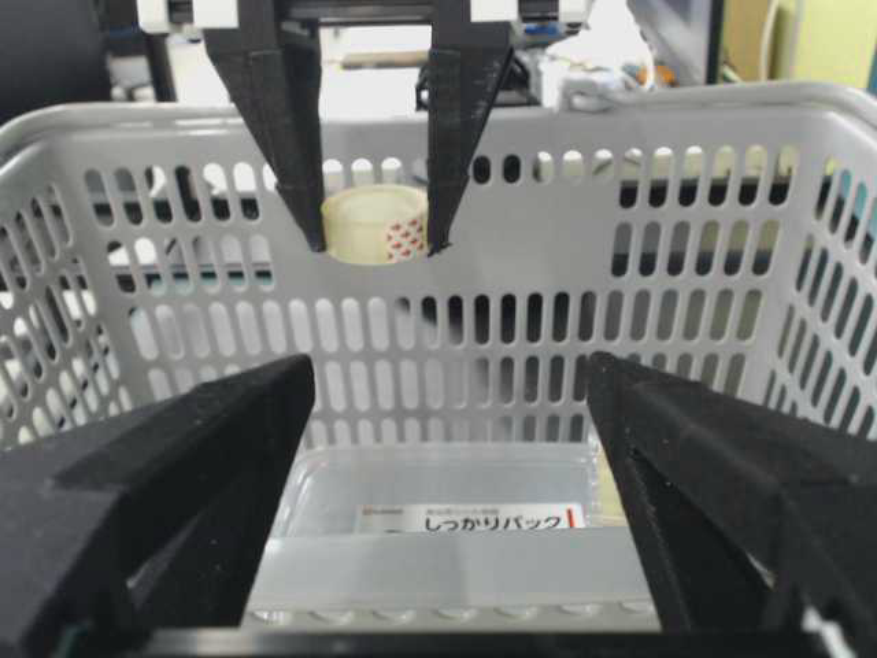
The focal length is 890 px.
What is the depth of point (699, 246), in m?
0.38
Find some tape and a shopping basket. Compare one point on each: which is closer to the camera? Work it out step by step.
Tape: pixel (373, 224), depth ≈ 26.2 cm
Shopping basket: pixel (713, 247), depth ≈ 37.5 cm
Comparison: 26.2 < 37.5
Closer: tape
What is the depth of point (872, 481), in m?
0.09
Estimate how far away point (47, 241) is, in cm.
36.5
